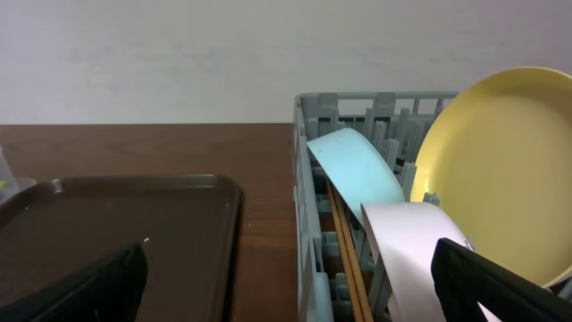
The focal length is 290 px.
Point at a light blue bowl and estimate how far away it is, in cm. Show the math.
Position in the image: (360, 174)
Endpoints: (335, 186), (380, 155)
Apparent span = sqrt((380 - 335)^2 + (186 - 155)^2) = 55 px
True span ≈ 4.9 cm
Distance = focal length * true span / apparent span = 290 * 4.9 / 55 = 25.8 cm
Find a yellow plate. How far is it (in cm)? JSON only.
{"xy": [493, 162], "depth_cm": 25.4}
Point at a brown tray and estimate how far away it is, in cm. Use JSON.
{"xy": [74, 217], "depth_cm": 36.0}
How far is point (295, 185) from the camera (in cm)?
36.8
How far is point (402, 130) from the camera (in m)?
0.48
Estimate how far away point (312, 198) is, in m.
0.24
